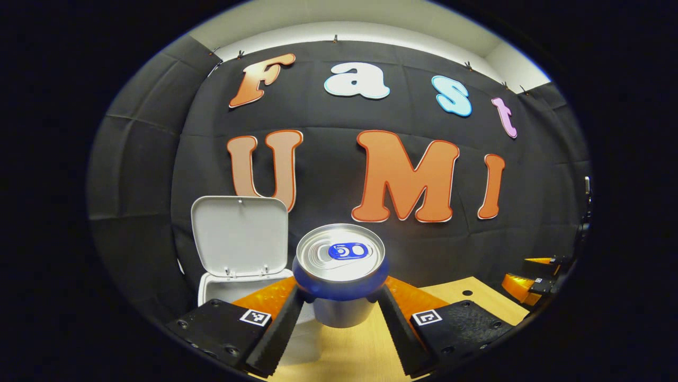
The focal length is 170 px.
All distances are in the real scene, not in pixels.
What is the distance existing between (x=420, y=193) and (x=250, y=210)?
19.58 inches

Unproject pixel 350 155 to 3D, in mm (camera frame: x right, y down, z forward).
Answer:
(37, -136, 521)

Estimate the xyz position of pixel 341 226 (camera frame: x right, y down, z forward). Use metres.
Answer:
(0.002, 0.025, 0.113)

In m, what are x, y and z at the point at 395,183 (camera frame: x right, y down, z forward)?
(0.181, -0.037, 0.517)

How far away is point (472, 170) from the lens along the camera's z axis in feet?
1.553

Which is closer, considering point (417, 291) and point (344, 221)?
point (417, 291)

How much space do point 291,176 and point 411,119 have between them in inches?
18.39

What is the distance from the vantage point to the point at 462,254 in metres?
0.550

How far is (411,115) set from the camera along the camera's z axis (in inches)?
19.81

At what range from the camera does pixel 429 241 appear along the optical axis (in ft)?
1.801

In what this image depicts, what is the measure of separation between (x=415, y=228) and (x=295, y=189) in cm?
43.6

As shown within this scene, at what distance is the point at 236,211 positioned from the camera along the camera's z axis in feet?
0.956

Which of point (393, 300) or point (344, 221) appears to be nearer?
point (393, 300)

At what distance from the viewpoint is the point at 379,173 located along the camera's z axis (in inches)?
20.32

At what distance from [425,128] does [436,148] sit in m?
0.093

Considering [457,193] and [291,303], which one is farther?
[457,193]

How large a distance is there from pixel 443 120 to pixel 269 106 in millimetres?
668

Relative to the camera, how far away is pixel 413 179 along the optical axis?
0.510 meters

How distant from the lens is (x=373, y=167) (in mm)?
515

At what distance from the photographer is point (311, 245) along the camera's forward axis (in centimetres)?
10.0

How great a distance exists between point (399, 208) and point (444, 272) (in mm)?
435
